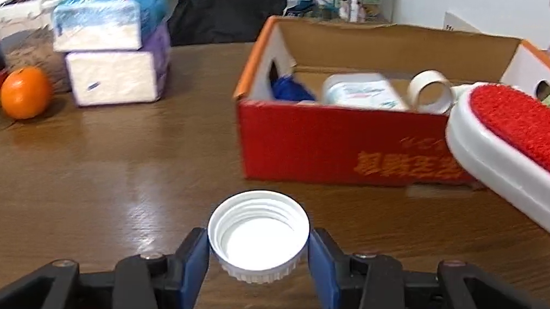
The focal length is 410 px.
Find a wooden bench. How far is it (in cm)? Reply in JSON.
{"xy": [99, 178], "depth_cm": 32.7}
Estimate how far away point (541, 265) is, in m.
0.226
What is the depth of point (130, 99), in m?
0.440
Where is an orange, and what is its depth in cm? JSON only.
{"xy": [26, 100], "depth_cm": 40.0}
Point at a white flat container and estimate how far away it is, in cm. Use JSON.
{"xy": [357, 91], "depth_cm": 35.2}
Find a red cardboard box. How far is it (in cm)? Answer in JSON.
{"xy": [344, 146], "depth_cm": 29.1}
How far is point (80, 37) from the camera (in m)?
0.395
